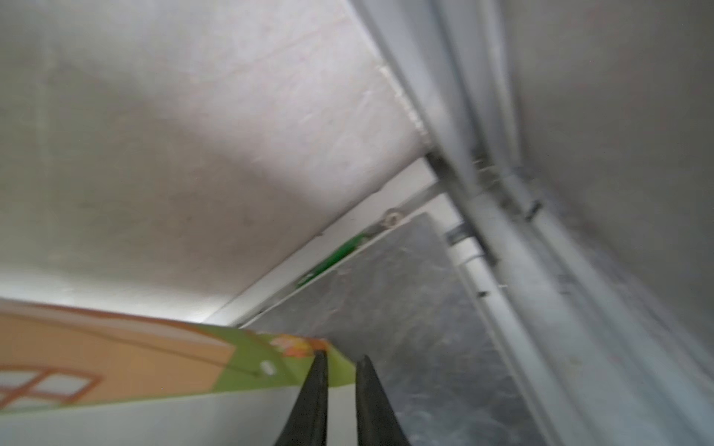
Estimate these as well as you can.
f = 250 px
Prompt: Which is more close to camera, the surface at <52, 184> or the surface at <192, 20>?
Response: The surface at <192, 20>

Prompt: Guess how far the surface at <160, 194> is from the lens. (Unit: m)
Response: 0.135 m

Prompt: Okay, the surface at <580, 92> versus the surface at <300, 159>: which one's closer to the camera?
Response: The surface at <580, 92>

Prompt: The surface at <52, 184> and the surface at <160, 194>: distance? (Unit: m)
Response: 0.041 m

Prompt: Along the viewing direction, how far away is the surface at <372, 273>? (Unit: m)
Response: 0.141 m

Prompt: what is distance of the surface at <605, 365> to the camera
(Unit: m)
Response: 0.102 m

